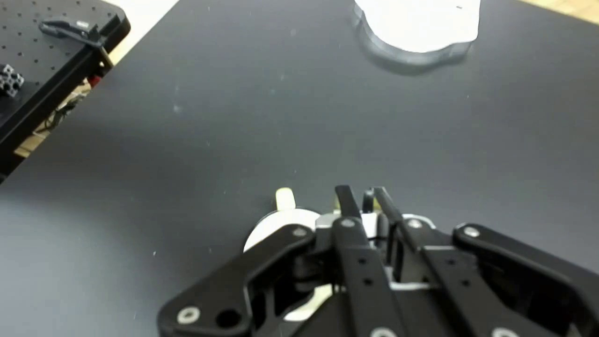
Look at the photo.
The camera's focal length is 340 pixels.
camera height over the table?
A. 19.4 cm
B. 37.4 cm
B
